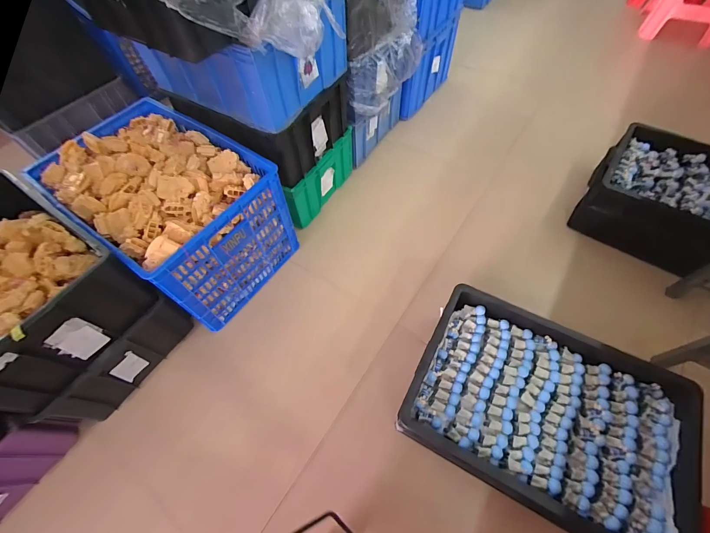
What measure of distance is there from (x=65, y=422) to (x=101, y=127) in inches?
36.77

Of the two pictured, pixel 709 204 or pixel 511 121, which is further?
pixel 511 121

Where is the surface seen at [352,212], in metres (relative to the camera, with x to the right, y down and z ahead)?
(-0.012, -0.241, 1.425)

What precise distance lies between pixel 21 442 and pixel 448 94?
82.31 inches

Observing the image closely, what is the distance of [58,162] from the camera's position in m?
1.00

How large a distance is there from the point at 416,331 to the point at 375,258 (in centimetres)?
48.6

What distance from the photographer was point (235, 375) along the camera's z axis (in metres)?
1.18

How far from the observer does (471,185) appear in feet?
5.00

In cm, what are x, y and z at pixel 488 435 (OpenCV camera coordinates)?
(31.2, 39.5, 75.5)

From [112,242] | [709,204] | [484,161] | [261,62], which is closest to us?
[261,62]

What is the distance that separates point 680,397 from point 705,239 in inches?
23.60

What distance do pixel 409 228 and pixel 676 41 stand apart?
1.98m

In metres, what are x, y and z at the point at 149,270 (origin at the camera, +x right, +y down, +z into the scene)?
(-0.519, 0.010, 0.816)

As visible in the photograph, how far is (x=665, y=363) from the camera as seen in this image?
912mm

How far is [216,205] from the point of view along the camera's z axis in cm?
91.9

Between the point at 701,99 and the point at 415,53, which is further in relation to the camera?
the point at 701,99

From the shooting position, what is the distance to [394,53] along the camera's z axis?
1217 millimetres

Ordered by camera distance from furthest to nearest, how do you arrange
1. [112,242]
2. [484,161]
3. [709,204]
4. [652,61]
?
[652,61]
[484,161]
[709,204]
[112,242]

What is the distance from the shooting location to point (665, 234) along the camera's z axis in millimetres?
1077

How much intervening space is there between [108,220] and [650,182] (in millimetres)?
1686

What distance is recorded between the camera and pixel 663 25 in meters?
1.83

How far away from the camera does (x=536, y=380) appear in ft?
2.68

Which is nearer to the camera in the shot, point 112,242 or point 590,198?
point 112,242
